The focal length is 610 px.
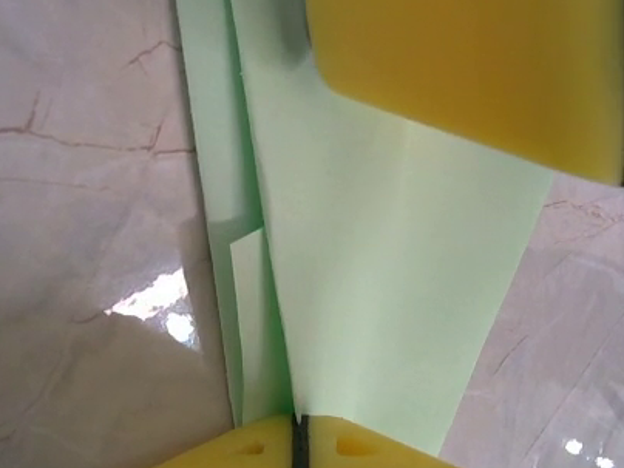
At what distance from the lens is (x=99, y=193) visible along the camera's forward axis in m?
0.07

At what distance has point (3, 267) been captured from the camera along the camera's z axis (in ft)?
0.20

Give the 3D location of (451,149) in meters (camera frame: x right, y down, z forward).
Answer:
(0.027, -0.017, 0.118)

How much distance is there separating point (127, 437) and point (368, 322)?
1.82 inches

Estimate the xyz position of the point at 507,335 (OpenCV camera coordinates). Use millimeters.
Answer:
(49, 25, 153)

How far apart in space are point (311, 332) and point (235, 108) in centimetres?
3.6

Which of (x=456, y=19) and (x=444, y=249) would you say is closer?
(x=456, y=19)

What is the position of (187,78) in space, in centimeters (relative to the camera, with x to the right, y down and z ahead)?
(-1.5, -1.9, 7.4)

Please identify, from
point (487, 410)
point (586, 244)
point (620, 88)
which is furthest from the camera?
point (586, 244)

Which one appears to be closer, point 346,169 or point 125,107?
point 125,107

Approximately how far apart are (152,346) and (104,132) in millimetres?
27

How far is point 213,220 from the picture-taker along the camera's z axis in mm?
80

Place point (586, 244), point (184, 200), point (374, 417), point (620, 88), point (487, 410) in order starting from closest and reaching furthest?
point (620, 88)
point (184, 200)
point (374, 417)
point (487, 410)
point (586, 244)

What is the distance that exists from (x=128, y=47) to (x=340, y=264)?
0.152 ft

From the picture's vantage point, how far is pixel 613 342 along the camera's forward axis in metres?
0.22

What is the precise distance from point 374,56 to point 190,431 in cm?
5.4

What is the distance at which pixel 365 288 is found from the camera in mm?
103

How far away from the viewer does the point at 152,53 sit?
7.0cm

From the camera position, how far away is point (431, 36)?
0.06 meters

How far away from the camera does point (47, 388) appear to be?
0.07 m

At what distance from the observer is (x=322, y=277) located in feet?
0.31

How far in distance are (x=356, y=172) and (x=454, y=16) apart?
38mm
